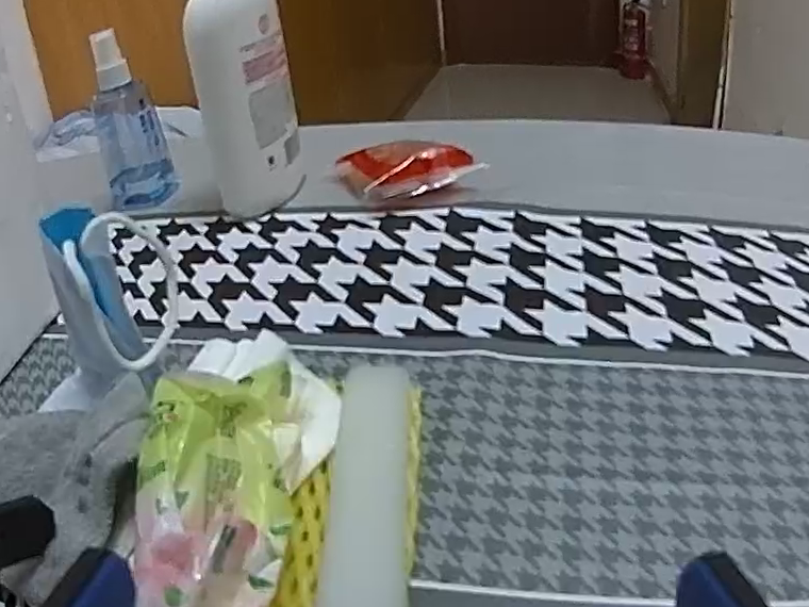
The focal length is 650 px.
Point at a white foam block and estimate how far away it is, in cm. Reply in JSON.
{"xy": [364, 586], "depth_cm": 15.4}
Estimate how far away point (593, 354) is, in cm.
25.0
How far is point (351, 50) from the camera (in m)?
2.108
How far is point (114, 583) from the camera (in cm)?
9.9
